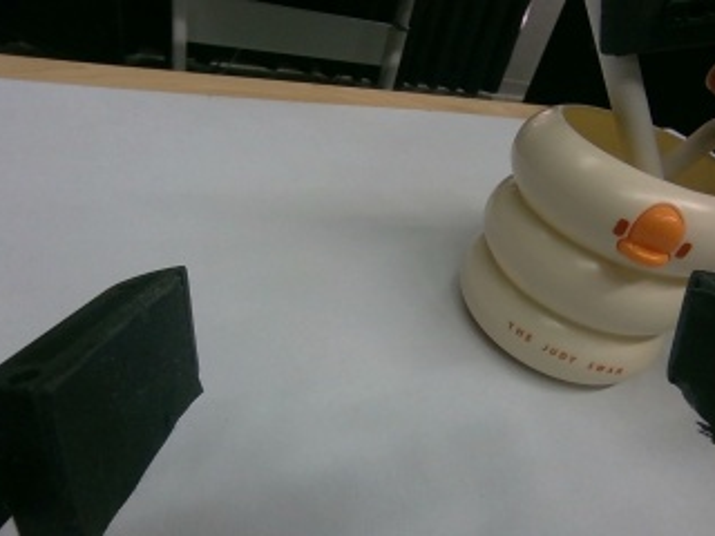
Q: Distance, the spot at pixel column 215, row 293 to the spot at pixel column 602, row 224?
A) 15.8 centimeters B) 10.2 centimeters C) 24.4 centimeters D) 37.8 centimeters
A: A)
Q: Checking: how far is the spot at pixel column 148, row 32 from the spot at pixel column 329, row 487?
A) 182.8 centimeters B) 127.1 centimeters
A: A)
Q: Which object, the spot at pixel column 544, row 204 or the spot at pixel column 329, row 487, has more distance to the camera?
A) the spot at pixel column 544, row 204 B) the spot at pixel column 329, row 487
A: A)
